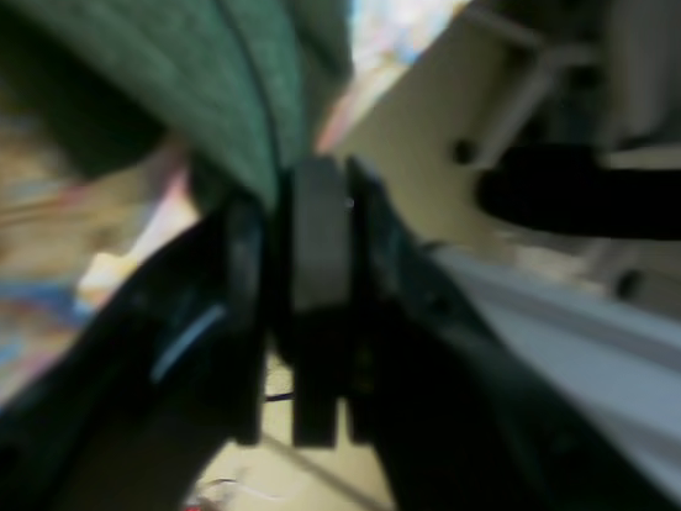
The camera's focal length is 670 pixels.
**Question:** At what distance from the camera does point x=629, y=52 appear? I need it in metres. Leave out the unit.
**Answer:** 1.54

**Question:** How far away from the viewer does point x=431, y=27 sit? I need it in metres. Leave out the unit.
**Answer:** 0.29

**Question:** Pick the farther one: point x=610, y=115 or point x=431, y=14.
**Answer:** point x=610, y=115

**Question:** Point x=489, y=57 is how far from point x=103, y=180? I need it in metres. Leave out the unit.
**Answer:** 1.84

